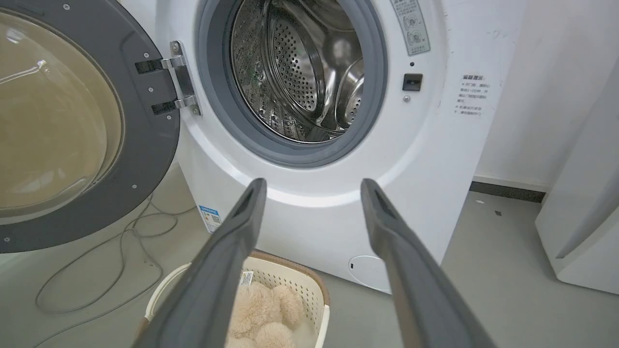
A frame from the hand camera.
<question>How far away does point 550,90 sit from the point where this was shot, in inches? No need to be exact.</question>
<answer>24 in</answer>
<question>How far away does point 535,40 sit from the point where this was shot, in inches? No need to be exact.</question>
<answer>23 in</answer>
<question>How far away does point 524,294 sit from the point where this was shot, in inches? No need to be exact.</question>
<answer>21 in</answer>
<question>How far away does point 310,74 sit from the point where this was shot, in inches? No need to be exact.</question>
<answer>29 in</answer>
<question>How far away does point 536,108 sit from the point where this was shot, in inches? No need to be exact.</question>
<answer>26 in</answer>
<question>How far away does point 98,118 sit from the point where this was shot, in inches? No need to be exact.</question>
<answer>14 in</answer>
